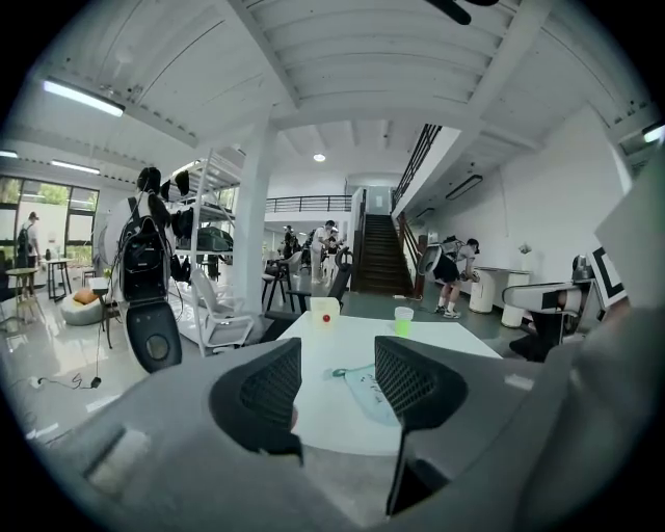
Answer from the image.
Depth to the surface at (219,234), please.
The camera is 1.34 m from the surface at (219,234).
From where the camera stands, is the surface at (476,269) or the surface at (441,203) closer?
the surface at (476,269)
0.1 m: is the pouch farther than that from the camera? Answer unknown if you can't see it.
Yes.
